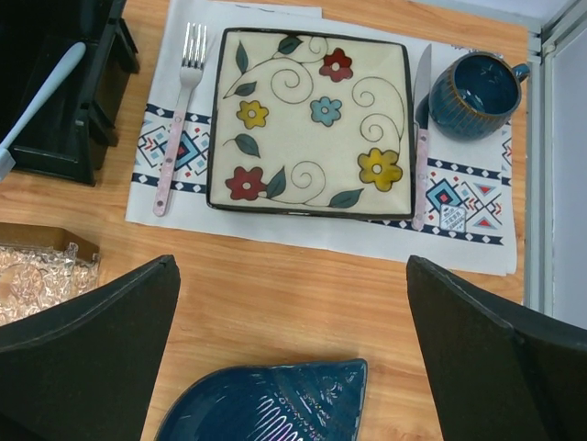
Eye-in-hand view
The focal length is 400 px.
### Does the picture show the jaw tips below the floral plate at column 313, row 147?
yes

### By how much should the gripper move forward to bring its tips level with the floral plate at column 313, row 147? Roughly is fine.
about 24 centimeters

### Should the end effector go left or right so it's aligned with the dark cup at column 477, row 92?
right

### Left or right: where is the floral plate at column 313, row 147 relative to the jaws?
right

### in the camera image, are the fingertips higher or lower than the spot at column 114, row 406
higher

